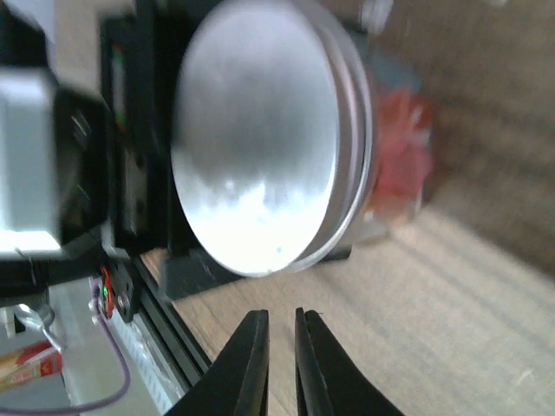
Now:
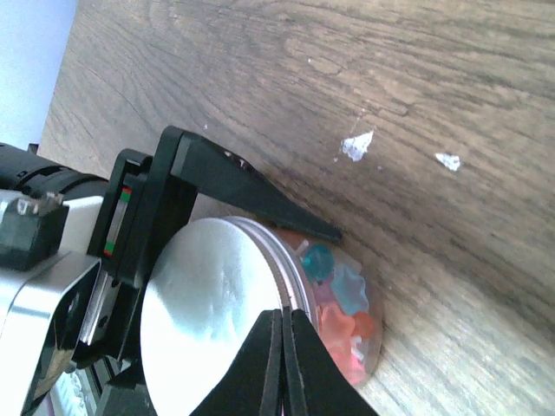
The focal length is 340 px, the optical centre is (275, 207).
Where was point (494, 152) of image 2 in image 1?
out of view
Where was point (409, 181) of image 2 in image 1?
[449, 27]
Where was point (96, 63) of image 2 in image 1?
[86, 14]
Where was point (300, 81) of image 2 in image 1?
out of view
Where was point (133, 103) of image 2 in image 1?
hidden
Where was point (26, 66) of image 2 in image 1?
hidden
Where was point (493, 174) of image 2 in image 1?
out of view
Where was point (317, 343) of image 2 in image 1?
on the gripper
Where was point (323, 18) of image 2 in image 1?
out of view
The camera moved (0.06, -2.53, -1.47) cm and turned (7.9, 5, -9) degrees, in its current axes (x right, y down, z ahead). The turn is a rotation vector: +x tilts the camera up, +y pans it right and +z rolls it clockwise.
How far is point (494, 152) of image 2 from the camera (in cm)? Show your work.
Match in image 1: out of view, so can't triangulate
Estimated depth ≈ 12.3 cm
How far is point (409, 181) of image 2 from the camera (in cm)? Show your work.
Match in image 1: (449, 27)
Lens distortion: small
With the camera's turn undone = (449, 27) rotated by (-7.9, -5, 9) degrees = (425, 113)
Disparity in y = 113 - 181 = -68 px
Pixels from centre = 113 - 207 = -94 px
Depth = (focal length · move down - pixels from centre · move ahead) / disparity = (340 · (-2.53) - (-94) · (-1.47)) / (-68) = (-860.2 - 138.18) / (-68) = -998.38 / (-68) = 14.7 cm
